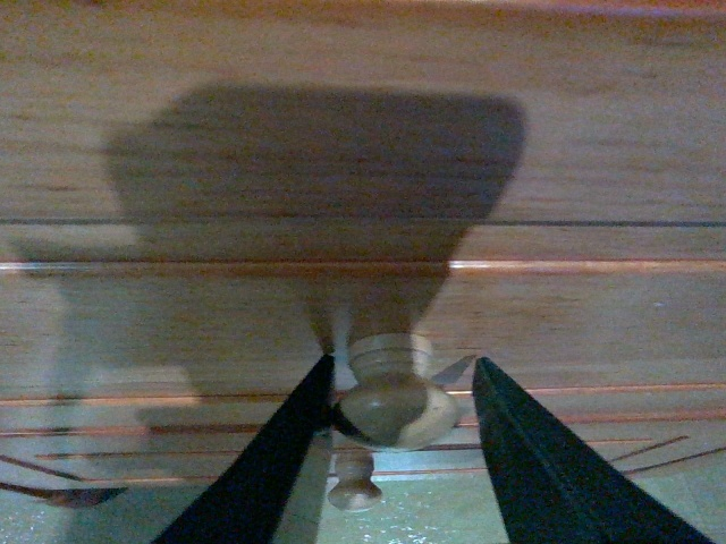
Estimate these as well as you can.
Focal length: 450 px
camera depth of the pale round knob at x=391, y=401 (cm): 8.3
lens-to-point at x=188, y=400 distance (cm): 12.4
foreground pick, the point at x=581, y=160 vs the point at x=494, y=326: point at x=581, y=160
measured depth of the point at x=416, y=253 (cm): 6.8
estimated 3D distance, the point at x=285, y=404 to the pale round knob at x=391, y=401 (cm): 2.0
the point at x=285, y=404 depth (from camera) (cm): 7.6
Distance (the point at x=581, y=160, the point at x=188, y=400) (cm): 11.2
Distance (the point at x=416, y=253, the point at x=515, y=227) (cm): 1.5
